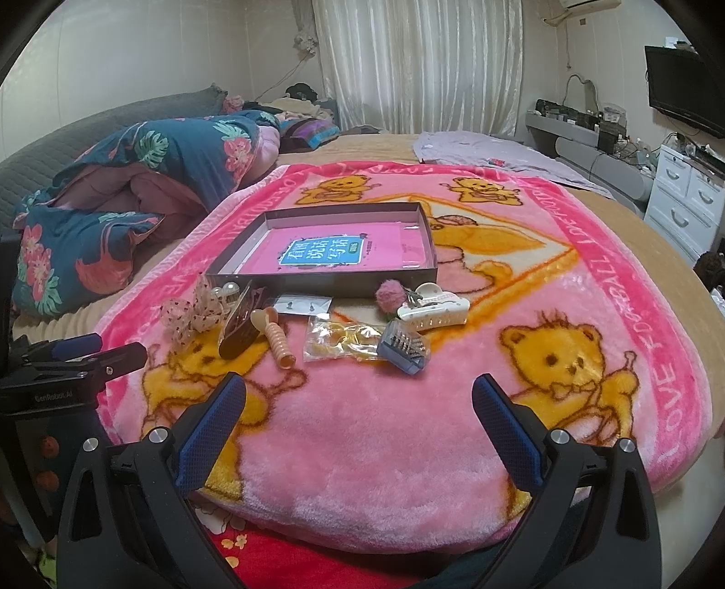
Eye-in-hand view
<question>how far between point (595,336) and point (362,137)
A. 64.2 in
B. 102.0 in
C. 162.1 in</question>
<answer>A. 64.2 in</answer>
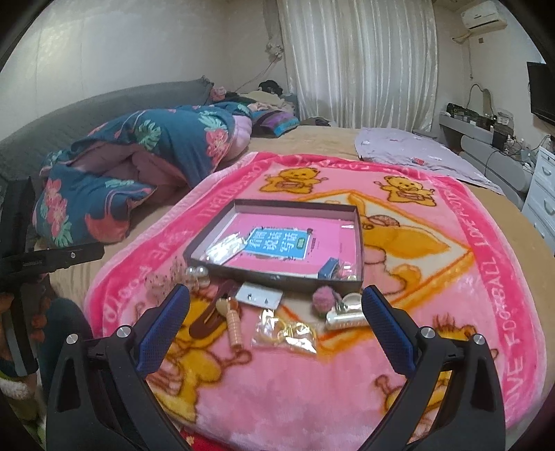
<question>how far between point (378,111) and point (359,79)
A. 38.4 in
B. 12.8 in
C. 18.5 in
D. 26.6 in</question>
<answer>C. 18.5 in</answer>
